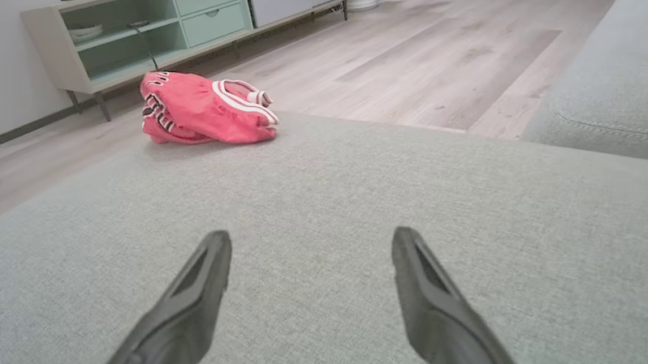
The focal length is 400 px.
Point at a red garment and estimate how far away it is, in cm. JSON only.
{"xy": [202, 109], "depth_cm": 45.0}
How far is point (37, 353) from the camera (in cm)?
25.0
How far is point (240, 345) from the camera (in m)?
0.22
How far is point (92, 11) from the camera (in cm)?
181.2
